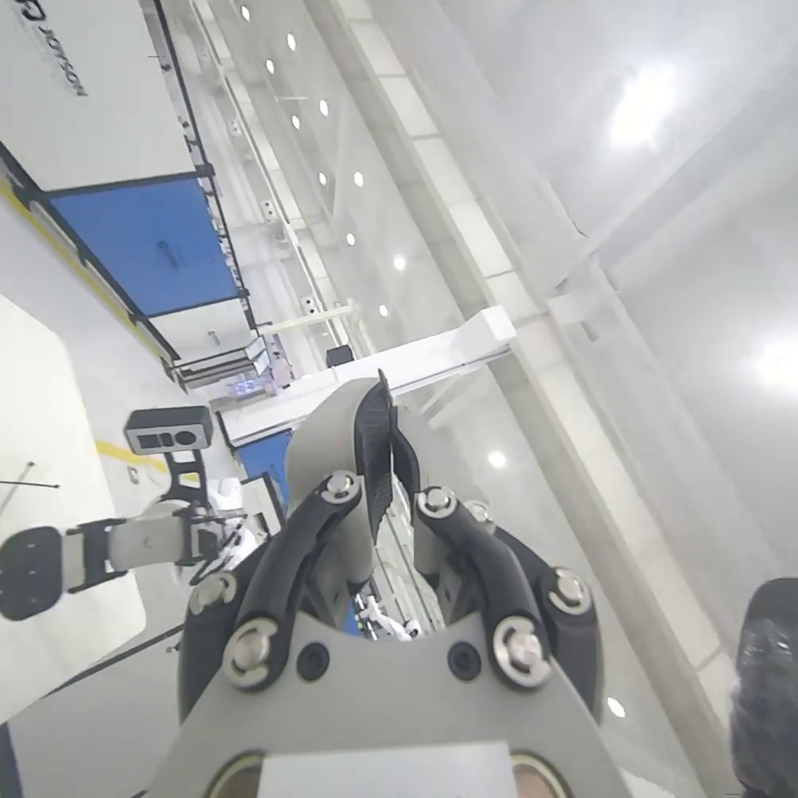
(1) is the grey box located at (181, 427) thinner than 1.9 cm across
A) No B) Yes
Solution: A
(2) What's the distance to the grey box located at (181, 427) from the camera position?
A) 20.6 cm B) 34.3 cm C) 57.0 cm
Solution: B
